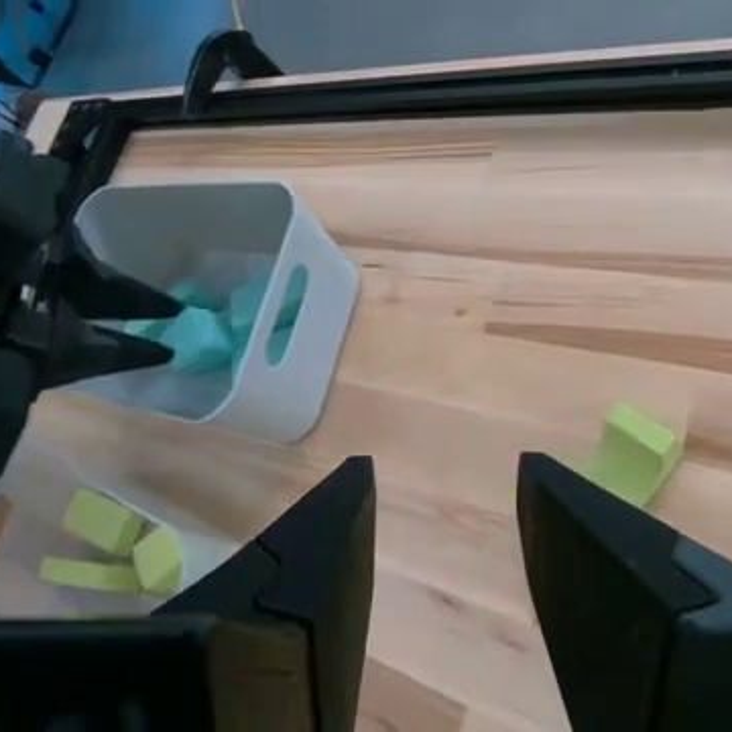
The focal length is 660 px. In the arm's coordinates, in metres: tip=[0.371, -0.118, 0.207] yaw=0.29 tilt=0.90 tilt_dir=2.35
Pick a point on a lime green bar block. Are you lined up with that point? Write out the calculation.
Lime green bar block: at (100, 519)
Where the gripper would land if lowered straight down: (674, 583)
Error right in the image: about -0.340 m
Error up in the image: about 0.050 m
Image right, in the arm's axes = (cos(yaw), sin(yaw)) = (cos(0.29), sin(0.29)) = (0.958, 0.286)
Image up, in the arm's axes = (-sin(yaw), cos(yaw)) = (-0.286, 0.958)
Move = error right * image right + error up * image up = -0.340 * (0.958, 0.286) + 0.050 * (-0.286, 0.958) = (-0.340, -0.049) m
Target = tip + move = (0.371, -0.118) + (-0.340, -0.049) = (0.031, -0.167) m
Distance to move = sqrt((-0.340)^2 + (-0.049)^2) = 0.344 m
Lined up (within 0.02 m)? 0.344 >= 0.02, so no
